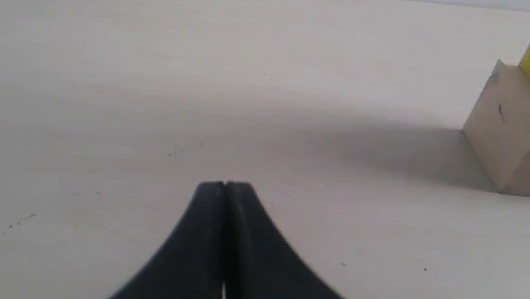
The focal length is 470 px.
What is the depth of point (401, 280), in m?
0.308
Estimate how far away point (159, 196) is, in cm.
34.4
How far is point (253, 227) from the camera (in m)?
0.092
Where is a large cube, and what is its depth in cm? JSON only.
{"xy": [501, 132], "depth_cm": 38.7}
